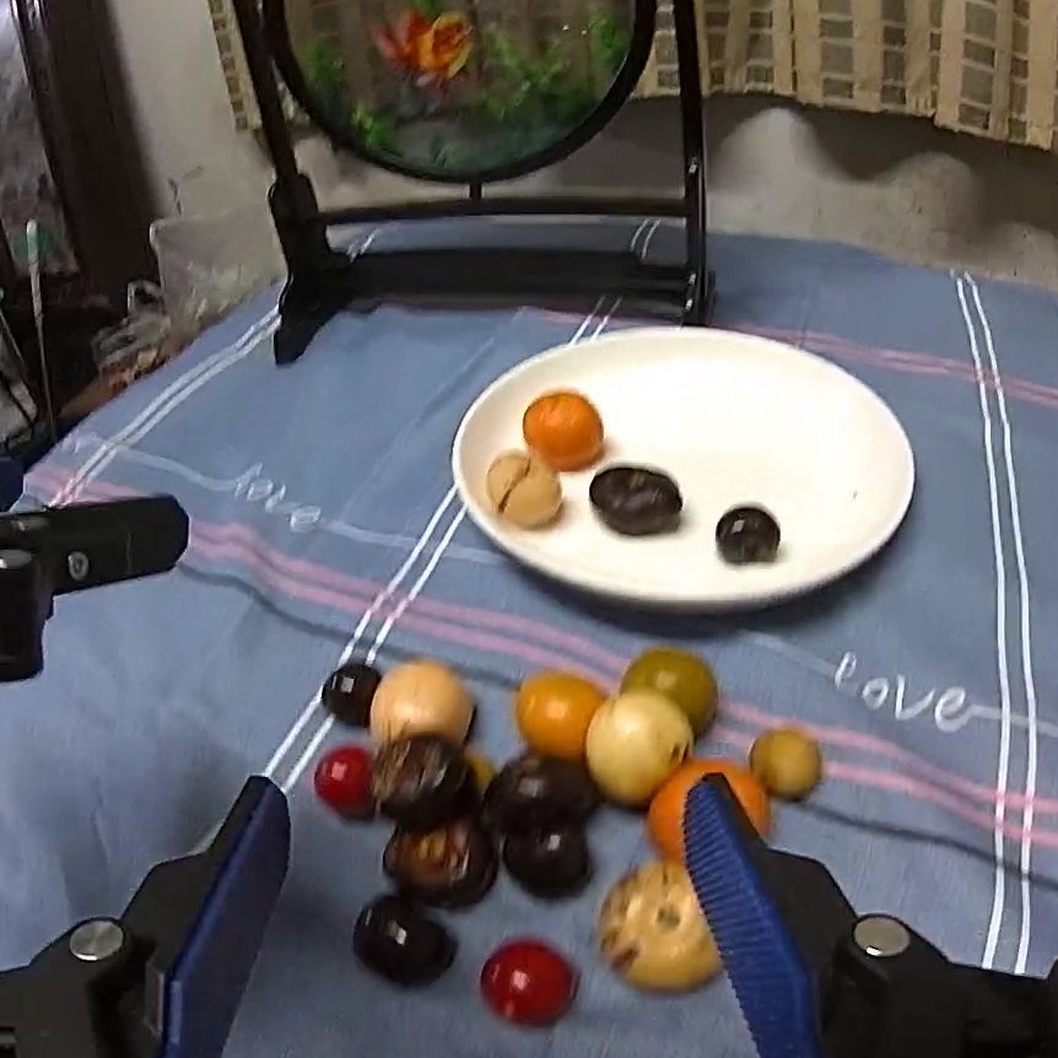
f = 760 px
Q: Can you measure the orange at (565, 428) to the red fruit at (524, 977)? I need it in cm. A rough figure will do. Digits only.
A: 29
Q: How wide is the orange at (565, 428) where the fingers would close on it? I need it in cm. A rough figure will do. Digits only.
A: 5
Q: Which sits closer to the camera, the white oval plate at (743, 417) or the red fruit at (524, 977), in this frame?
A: red fruit
